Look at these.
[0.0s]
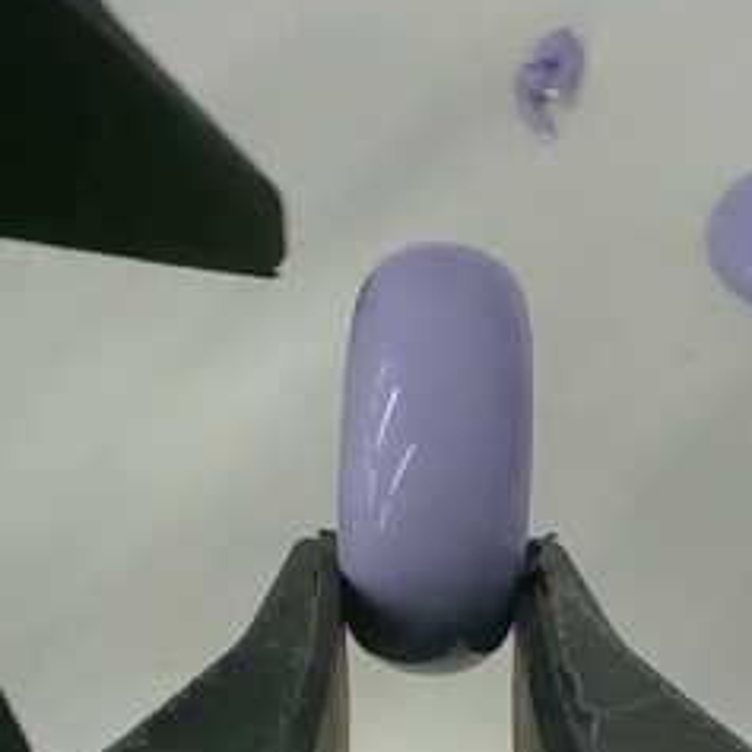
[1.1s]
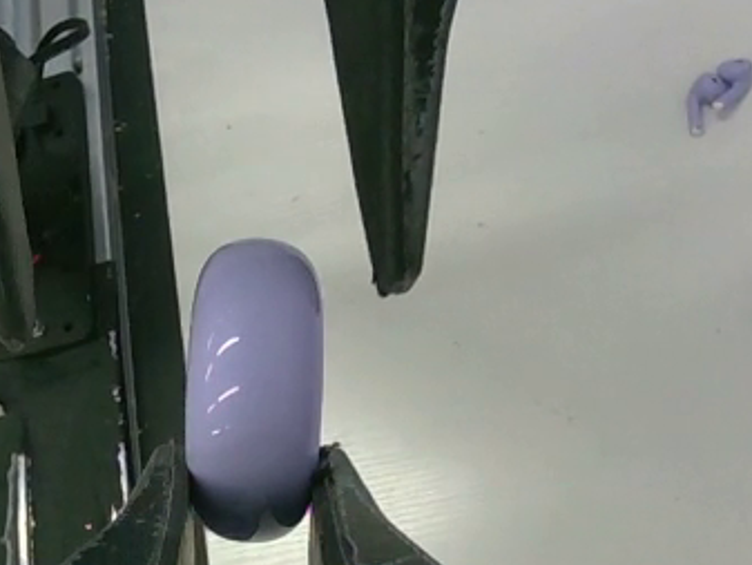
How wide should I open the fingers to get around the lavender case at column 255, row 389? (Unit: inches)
Around 0.8 inches across.
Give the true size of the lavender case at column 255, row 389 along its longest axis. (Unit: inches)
I'd say 1.8 inches.
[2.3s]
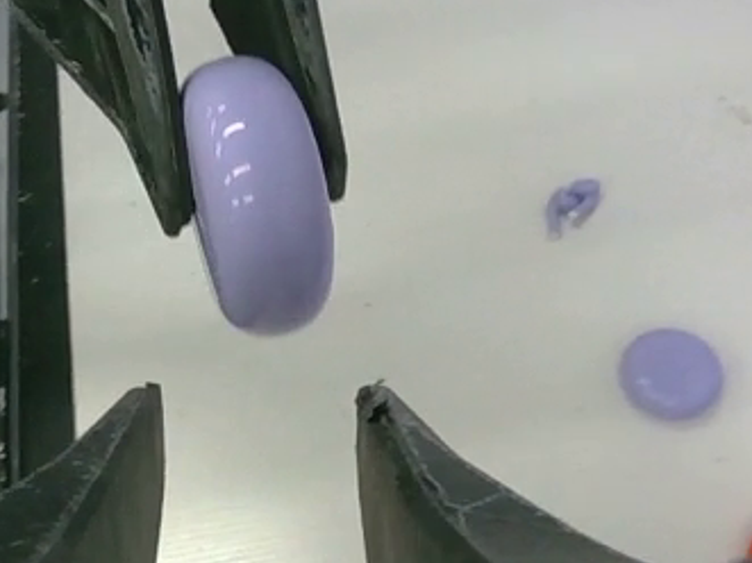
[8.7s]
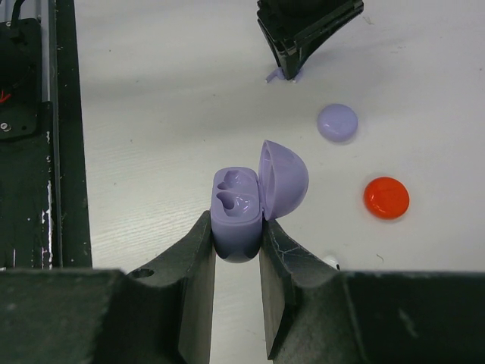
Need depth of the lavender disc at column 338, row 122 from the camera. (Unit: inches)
Its depth is about 14.2 inches.
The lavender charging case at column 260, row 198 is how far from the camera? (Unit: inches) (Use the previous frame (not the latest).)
That's 5.3 inches.
